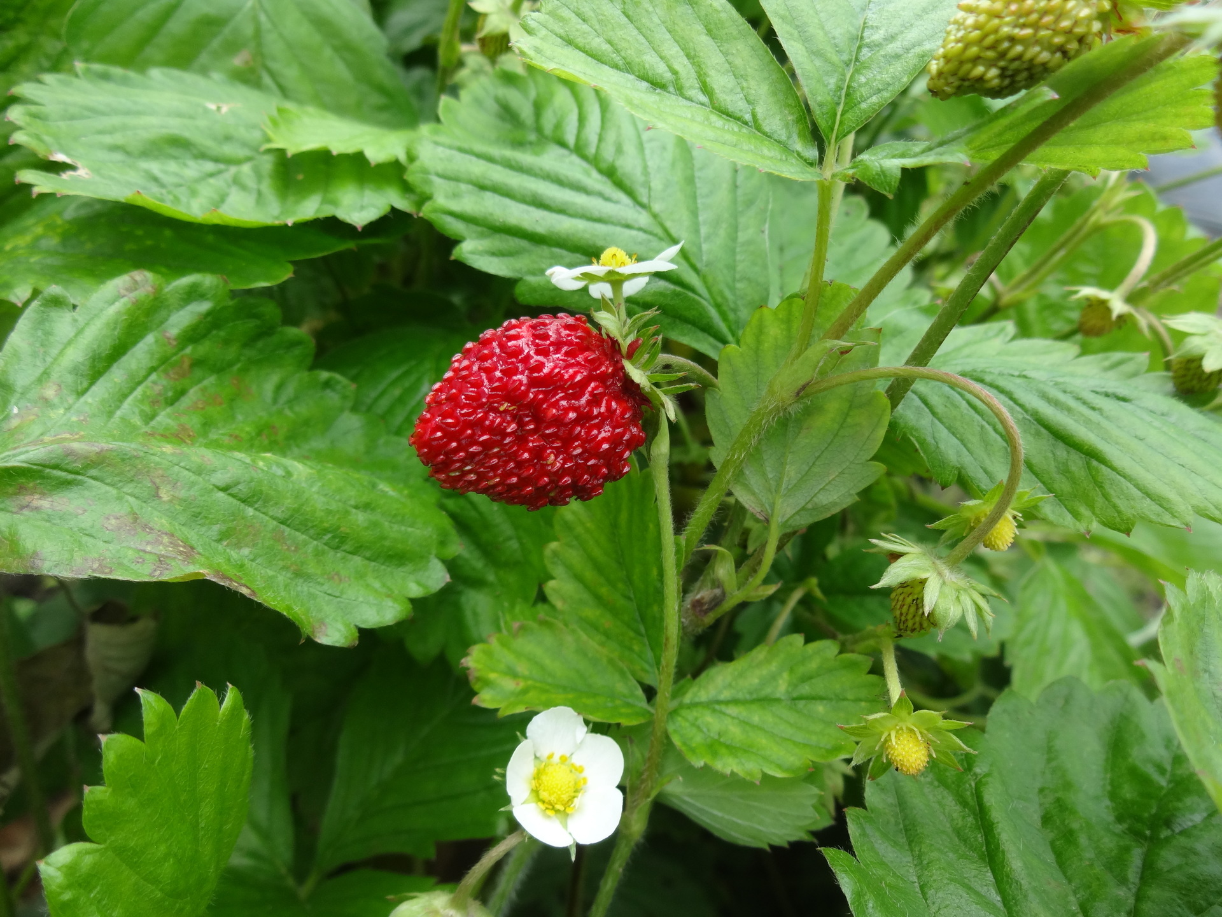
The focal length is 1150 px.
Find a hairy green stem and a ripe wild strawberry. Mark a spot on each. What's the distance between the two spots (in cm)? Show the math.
Hairy green stem: at (995, 175), depth ≈ 9.2 cm
Ripe wild strawberry: at (533, 413), depth ≈ 10.2 cm
Difference in the image plane ≈ 4.2 cm
Depth difference = 10.2 - 9.2 = 1.0 cm
Total distance = √(difference in the image plane² + depth difference²) = √(4.2² + 1.0²) = 4.3 cm
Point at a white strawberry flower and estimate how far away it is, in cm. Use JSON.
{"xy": [565, 780], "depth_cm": 10.7}
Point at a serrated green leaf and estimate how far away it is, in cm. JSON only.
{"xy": [626, 199], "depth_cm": 13.3}
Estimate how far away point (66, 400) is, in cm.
11.8
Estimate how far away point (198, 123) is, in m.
0.138
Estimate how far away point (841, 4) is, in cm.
10.5
